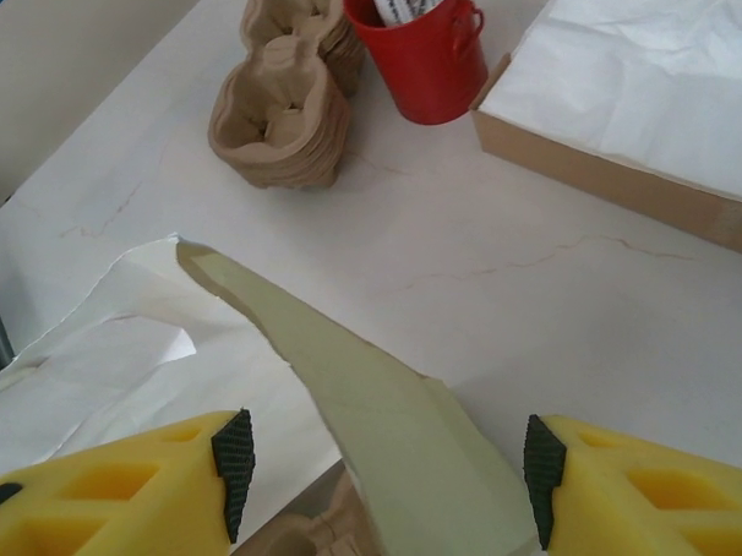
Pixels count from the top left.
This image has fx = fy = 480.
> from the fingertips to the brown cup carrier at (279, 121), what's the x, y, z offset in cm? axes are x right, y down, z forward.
-9.5, -16.3, 34.6
